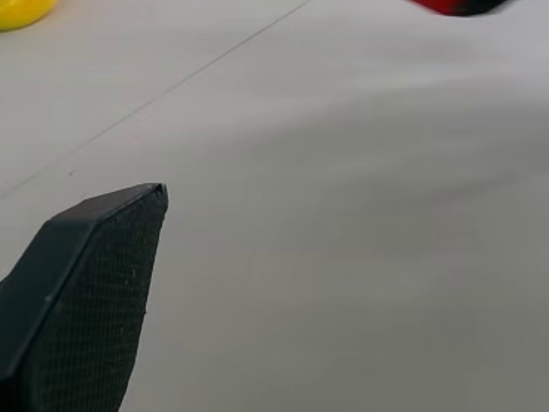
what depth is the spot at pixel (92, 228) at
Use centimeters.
7.6
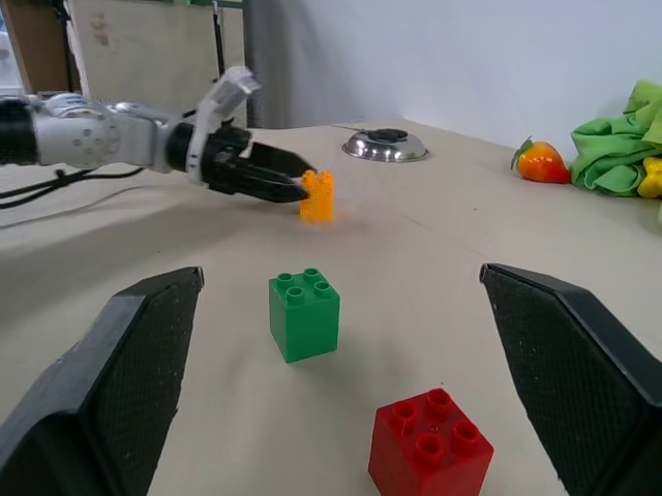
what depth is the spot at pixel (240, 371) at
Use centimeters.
22.7
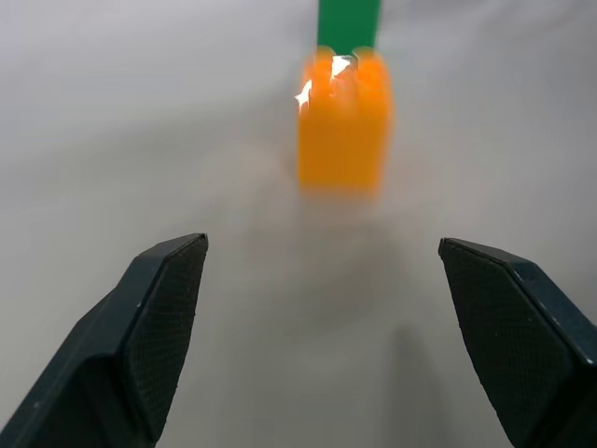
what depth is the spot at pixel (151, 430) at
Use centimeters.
6.5
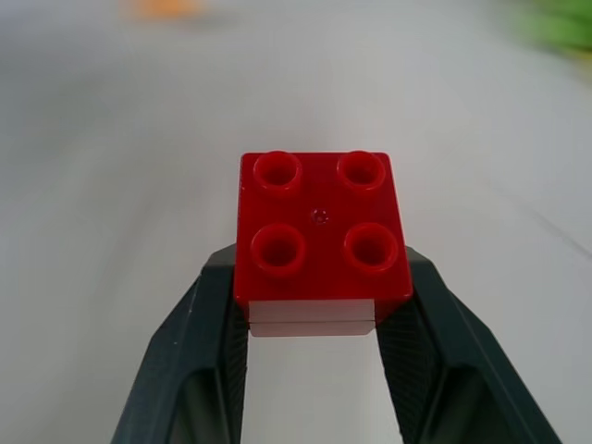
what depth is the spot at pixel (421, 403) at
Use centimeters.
6.4
